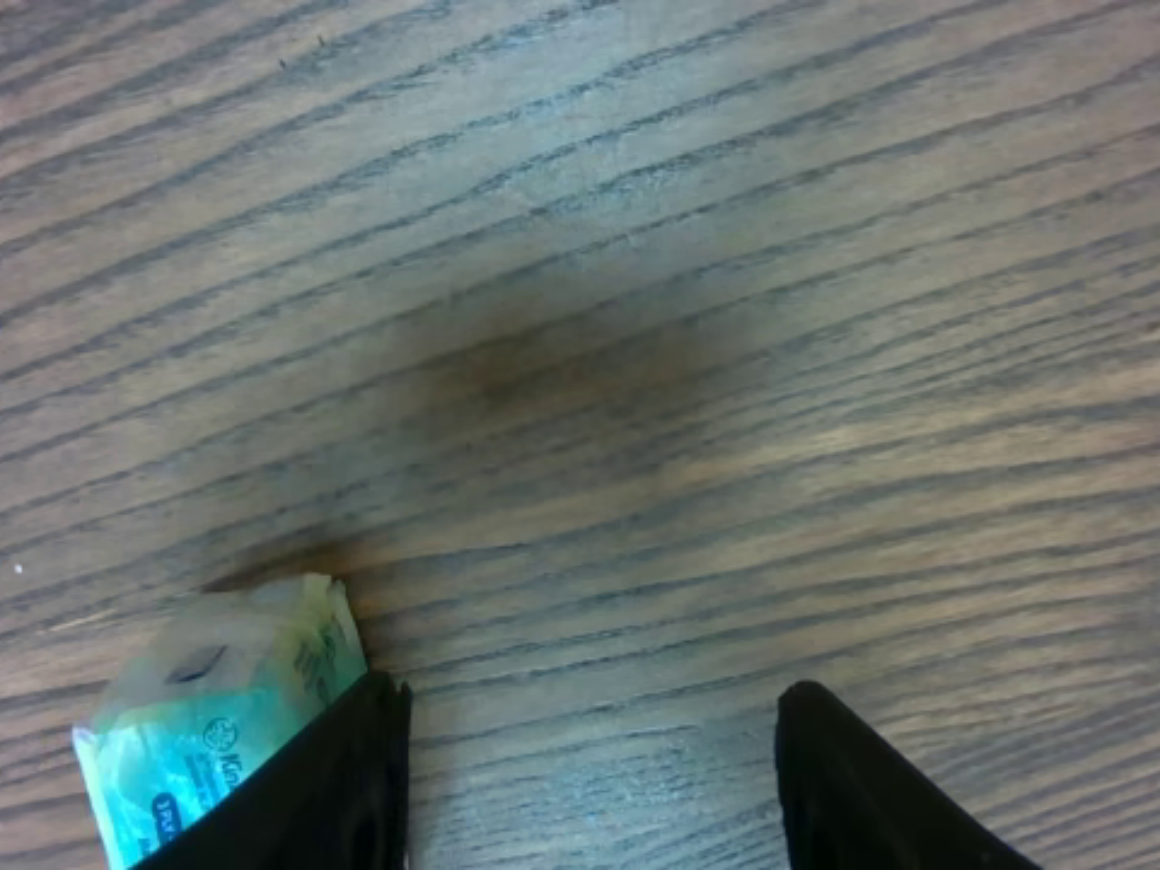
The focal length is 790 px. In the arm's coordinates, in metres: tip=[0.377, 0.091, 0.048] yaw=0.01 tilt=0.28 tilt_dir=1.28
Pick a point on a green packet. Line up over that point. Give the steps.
Green packet: pixel (252, 660)
Spot straight below the gripper: (590, 570)
Offset right in the picture ≈ -0.049 m
Offset up in the picture ≈ 0.000 m
Picture right, in the arm's axes = (cos(yaw), sin(yaw)) = (cos(0.01), sin(0.01)) = (1.000, 0.010)
Picture up, in the arm's axes = (-sin(yaw), cos(yaw)) = (-0.010, 1.000)
Move = offset right * picture right + offset up * picture up = -0.049 * (1.000, 0.010) + 0.000 * (-0.010, 1.000) = (-0.049, 0.000) m
Goal = tip + move = (0.377, 0.091) + (-0.049, 0.000) = (0.328, 0.091) m
Distance to move = sqrt((-0.049)^2 + 0.000^2) = 0.049 m
Lined up already (within 0.02 m)? 0.049 >= 0.02, so no
